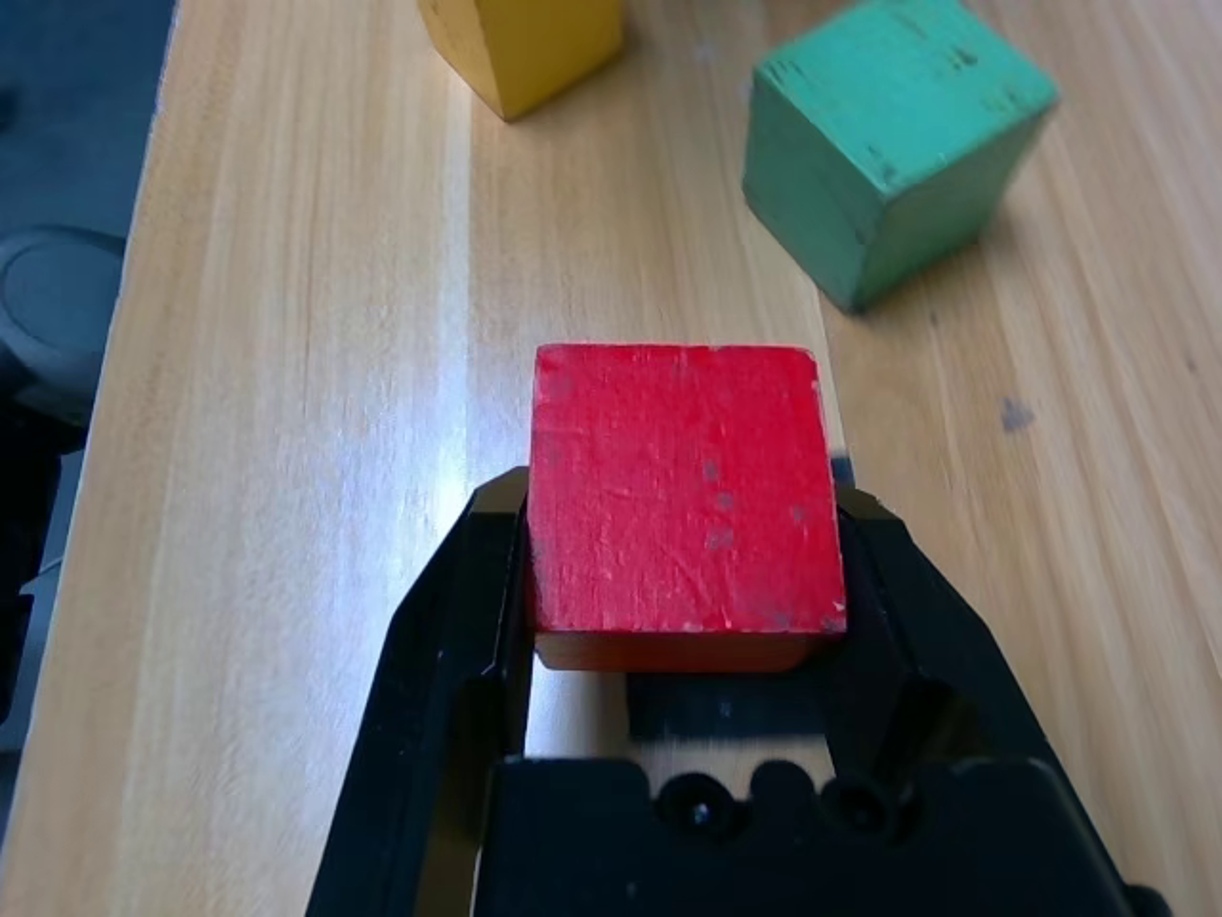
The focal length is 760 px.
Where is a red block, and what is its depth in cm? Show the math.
Location: (686, 491)
Edge pixels: (687, 346), (687, 671)
Apparent span = 671 - 346 = 325 px
Physical span ≈ 5.1 cm
Distance = focal length × physical span / apparent span = 760 × 5.1 / 325 = 11.9 cm
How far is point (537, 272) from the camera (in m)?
0.19
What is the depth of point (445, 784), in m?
0.07
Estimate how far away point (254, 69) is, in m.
0.22
